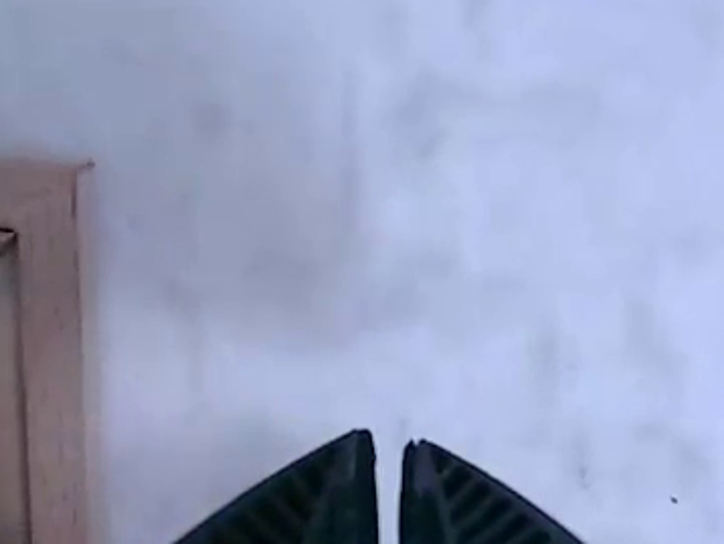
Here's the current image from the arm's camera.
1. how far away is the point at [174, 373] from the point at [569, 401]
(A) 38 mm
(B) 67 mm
B
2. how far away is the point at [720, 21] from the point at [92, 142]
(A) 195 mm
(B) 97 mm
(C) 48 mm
B
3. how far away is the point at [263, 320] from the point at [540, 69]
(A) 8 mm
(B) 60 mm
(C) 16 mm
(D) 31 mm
B
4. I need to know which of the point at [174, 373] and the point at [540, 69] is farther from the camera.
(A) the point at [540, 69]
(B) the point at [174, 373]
B
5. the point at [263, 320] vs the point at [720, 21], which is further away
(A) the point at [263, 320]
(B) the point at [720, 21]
A
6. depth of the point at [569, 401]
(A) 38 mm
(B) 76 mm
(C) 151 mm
C
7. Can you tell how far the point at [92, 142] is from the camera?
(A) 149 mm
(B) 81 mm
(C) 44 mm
A
